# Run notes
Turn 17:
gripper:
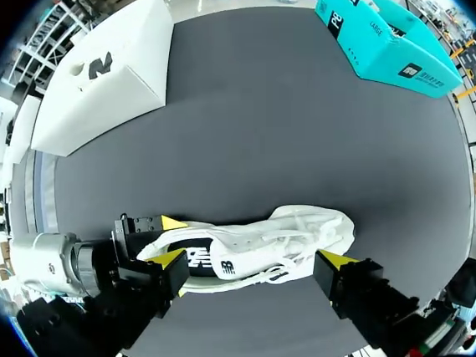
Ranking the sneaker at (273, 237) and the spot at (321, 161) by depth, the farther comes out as the spot at (321, 161).
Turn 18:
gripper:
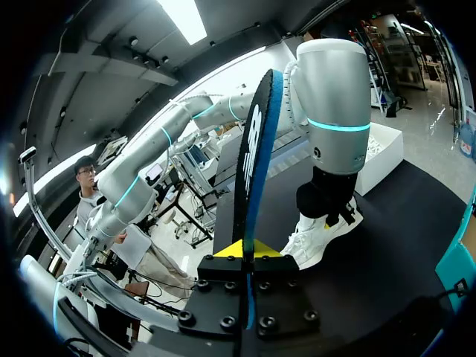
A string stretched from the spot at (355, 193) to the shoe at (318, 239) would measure 29 cm.
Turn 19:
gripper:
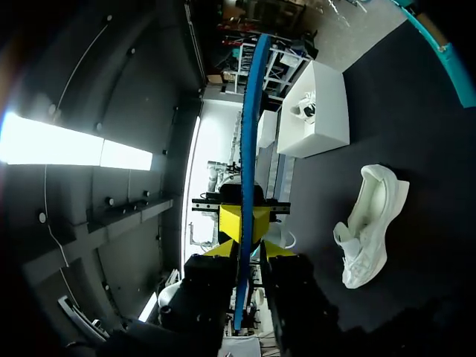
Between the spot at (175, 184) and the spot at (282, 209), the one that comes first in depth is the spot at (282, 209).
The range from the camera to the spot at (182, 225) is 457 cm.
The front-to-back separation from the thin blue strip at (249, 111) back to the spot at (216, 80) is 393 cm.
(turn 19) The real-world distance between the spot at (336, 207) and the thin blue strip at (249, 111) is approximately 50 cm.
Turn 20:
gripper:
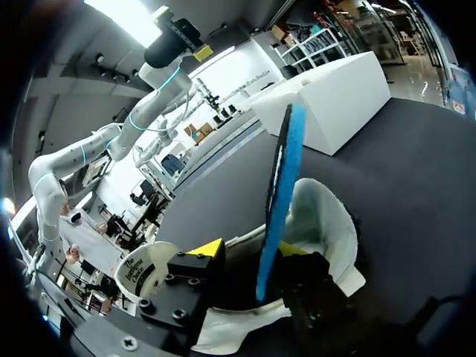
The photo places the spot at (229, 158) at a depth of 70 cm.
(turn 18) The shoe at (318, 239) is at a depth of 36 cm.
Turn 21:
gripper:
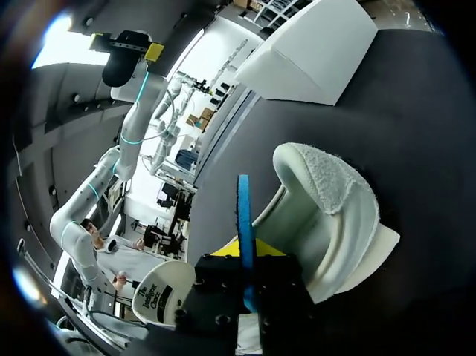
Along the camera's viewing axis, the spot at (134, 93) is 29 cm out.
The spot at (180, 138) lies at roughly 405 cm from the camera.
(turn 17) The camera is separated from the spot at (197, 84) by 29 cm.
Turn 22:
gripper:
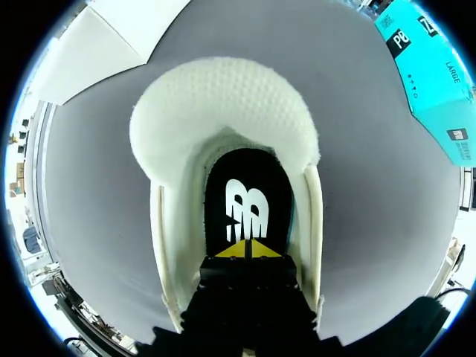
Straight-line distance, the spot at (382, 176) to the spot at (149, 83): 30 cm.
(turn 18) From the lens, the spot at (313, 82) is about 15 cm away.
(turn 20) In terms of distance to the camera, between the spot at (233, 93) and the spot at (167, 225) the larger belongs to the spot at (233, 93).
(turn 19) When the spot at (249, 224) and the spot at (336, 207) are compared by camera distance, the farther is the spot at (336, 207).
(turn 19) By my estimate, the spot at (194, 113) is 443 cm from the camera.
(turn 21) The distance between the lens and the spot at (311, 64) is 17 cm.
